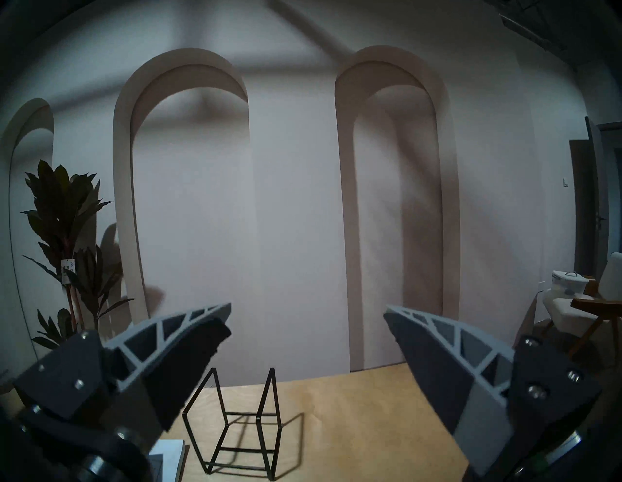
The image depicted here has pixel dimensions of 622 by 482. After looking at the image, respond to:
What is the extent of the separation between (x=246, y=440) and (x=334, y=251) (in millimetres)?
1065

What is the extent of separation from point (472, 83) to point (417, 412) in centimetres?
195.6

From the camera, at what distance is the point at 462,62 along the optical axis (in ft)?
4.48

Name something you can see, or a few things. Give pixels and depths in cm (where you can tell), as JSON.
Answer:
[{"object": "black wire stand", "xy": [236, 433]}, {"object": "tabletop", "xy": [353, 431], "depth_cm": 39.5}]

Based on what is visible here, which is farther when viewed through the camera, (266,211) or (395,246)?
(395,246)

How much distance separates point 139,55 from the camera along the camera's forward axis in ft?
3.67

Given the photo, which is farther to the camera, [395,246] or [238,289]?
[395,246]

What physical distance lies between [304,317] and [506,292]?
4.936 feet

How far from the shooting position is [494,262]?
1515 millimetres

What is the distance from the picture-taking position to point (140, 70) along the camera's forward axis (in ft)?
3.77

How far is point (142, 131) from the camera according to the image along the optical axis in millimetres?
1340

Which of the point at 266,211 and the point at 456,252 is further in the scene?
the point at 456,252

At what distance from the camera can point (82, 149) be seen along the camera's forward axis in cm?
112.5

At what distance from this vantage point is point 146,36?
43.64 inches

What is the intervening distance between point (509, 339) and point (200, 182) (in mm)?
2558

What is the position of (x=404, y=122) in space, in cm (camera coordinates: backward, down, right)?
(-154.4, -81.5, 66.5)

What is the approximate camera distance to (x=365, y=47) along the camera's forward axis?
1283 mm

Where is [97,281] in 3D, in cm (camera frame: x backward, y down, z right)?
(-110.9, 22.2, -113.1)
